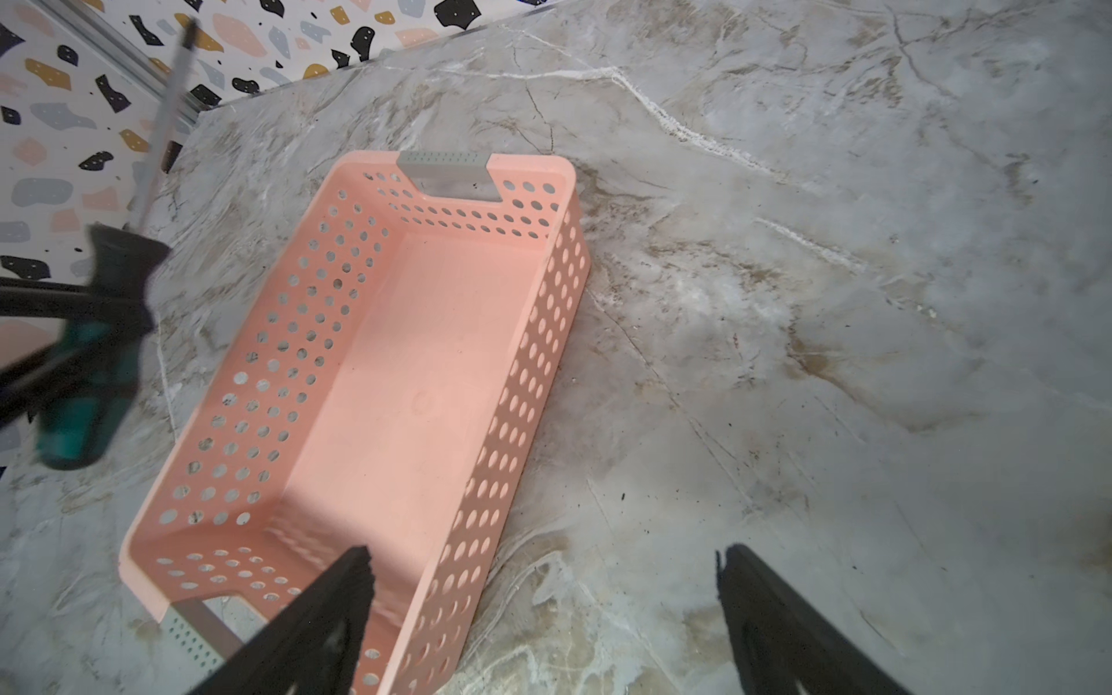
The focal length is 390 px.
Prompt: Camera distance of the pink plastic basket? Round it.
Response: 31 centimeters

